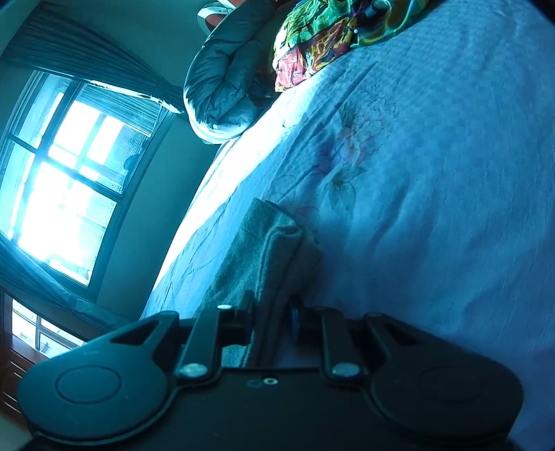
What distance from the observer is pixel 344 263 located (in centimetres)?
13.4

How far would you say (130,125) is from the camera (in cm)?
184.1

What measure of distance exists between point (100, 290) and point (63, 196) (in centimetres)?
85.6

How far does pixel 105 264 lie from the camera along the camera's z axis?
1653 mm

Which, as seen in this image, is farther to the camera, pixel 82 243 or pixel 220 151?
pixel 82 243

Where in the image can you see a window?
[62, 187]

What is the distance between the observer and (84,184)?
1.562m

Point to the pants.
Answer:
(267,250)

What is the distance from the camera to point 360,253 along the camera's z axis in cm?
12.7

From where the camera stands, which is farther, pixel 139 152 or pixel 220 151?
pixel 139 152

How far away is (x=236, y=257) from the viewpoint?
8.87 inches

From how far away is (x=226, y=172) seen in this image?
0.643 metres

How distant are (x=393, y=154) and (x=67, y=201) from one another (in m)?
2.332

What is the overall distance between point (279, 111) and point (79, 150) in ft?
7.062

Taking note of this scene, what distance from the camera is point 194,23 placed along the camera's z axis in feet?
3.520

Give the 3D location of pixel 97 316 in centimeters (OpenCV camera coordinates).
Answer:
(-131.8, 60.3, 154.8)

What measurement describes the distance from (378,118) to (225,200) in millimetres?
366

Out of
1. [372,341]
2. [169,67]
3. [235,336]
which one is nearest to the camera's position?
[372,341]

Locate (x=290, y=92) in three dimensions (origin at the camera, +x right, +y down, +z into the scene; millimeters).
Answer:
(36, -296, 467)
